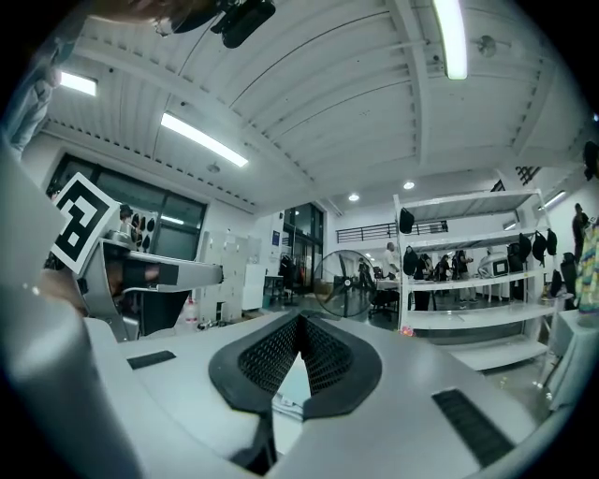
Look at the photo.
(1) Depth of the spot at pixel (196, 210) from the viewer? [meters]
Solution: Approximately 2.80 m.
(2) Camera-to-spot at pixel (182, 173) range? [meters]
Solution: Approximately 2.18 m.
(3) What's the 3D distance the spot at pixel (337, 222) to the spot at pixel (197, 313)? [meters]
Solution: Approximately 7.83 m.
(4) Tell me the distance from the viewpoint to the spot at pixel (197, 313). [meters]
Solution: Approximately 1.99 m.
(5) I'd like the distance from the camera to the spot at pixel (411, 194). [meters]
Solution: Approximately 5.62 m.
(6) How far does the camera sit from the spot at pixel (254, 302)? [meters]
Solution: Approximately 2.95 m.
